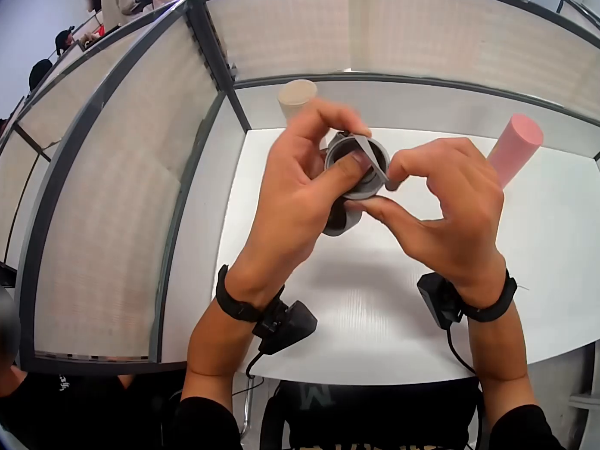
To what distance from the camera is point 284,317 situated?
0.237 metres

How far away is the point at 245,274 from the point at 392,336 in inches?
10.71

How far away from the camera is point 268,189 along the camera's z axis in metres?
0.191

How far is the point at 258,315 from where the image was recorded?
243mm

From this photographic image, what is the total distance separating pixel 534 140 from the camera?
0.799 feet

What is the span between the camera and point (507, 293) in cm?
18.8

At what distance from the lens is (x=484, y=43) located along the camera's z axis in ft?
0.907

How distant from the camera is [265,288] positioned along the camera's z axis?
22.7 cm

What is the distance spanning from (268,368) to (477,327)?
0.310 m

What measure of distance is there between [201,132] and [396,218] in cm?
35.9

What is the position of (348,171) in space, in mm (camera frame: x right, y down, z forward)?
(33, -38, 180)

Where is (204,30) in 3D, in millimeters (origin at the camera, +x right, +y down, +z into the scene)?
(-171, -312, 329)

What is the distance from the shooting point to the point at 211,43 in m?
0.354

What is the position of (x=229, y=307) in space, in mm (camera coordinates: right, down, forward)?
(-70, 79, 241)

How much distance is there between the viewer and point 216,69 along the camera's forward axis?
15.69 inches
